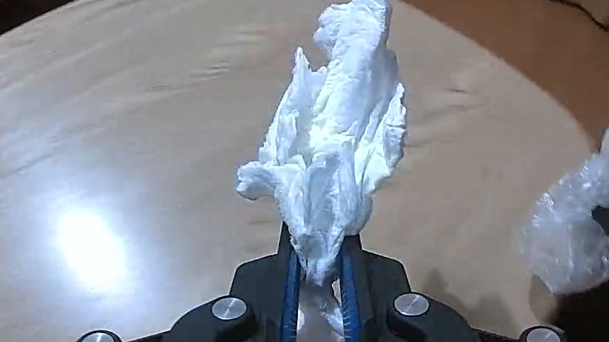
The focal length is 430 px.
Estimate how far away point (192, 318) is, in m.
0.072
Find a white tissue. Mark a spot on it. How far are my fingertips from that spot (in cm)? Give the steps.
Where the fingertips would meet: pixel (311, 230), depth ≈ 13.1 cm
White tissue: pixel (332, 144), depth ≈ 11.4 cm
Forward = object depth - fingertip depth = 11.4 - 13.1 = -1.7 cm
Right of the fingertips ≈ 0.6 cm
Down from the fingertips ≈ -2.8 cm
Straight-line distance = √(forward² + right² + down²) = √((-1.7)² + 0.6² + (-2.8)²) = 3.3 cm
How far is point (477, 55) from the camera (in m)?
0.396
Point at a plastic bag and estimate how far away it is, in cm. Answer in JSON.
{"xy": [567, 250], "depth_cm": 19.9}
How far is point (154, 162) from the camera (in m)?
0.274
